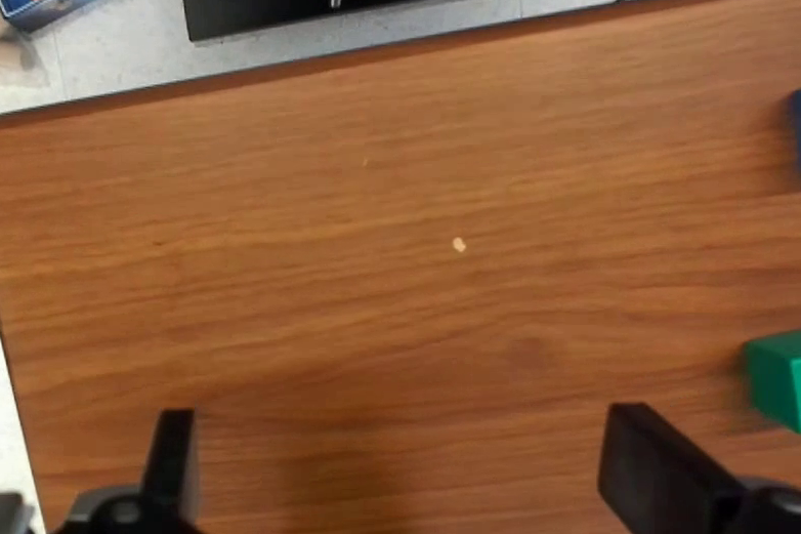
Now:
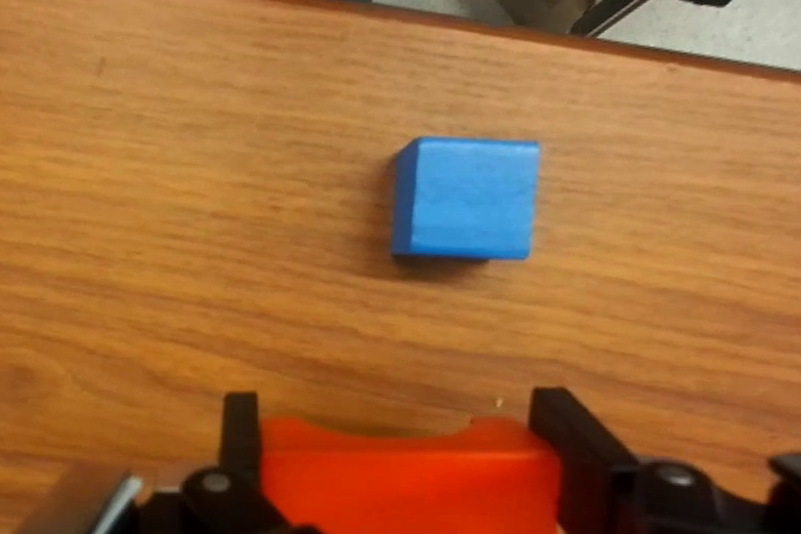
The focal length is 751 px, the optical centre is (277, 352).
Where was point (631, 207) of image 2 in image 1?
out of view
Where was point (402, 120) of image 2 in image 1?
[792, 66]
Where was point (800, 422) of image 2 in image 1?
out of view
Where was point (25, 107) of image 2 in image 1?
[492, 150]
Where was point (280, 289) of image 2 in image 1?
[717, 224]
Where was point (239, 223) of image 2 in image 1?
[674, 185]
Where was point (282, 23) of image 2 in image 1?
[678, 23]
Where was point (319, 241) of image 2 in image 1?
[741, 178]
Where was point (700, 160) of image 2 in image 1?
out of view
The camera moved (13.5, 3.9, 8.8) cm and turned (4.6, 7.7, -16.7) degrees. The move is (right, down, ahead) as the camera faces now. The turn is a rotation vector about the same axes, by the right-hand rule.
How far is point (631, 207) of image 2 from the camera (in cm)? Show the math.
Same point in image 1: out of view, so can't triangulate
Depth by eye ≈ 22.6 cm
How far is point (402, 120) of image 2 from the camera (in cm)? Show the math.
Same point in image 1: (792, 66)
Lens distortion: small
With the camera's turn undone = (792, 66) rotated by (-4.6, -7.7, 16.7) degrees = (693, 281)
Shift in x = 693 − 402 = 291 px
Pixels from centre = 693 − 277 = 416 px
Depth = (focal length × move right − pixels from centre × move ahead) ÷ shift = (751 × 13.5 − 416 × 8.8) ÷ 291 = (10138.5 − 3660.8) ÷ 291 = 6477.7 ÷ 291 = 22.3 cm
